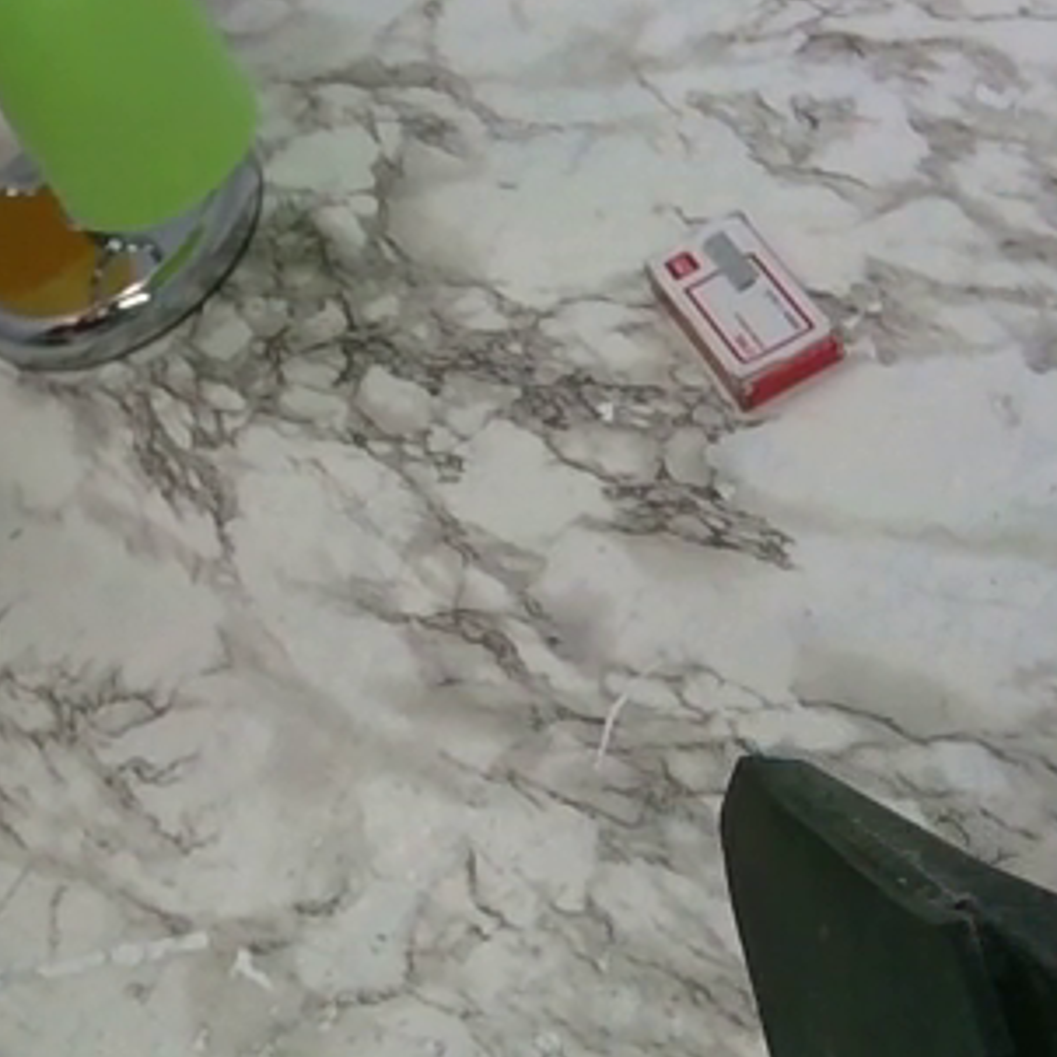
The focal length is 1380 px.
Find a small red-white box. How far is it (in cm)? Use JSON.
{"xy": [750, 320], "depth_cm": 45.9}
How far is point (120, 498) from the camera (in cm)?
54.3
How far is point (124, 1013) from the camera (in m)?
0.435
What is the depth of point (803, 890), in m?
0.125
